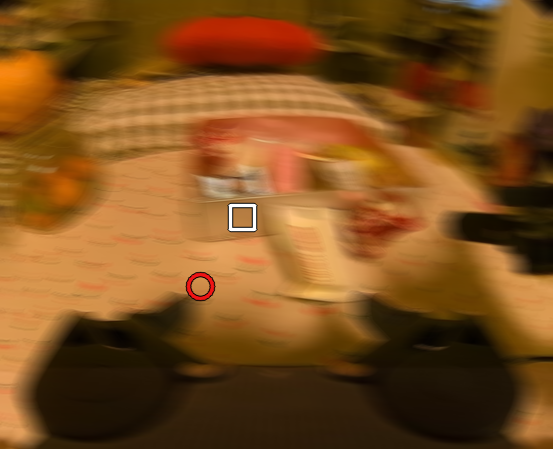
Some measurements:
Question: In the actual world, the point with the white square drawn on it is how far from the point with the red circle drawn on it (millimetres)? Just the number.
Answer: 69

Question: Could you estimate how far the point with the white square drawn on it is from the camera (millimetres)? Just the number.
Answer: 223

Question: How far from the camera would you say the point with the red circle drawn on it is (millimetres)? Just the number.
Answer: 201

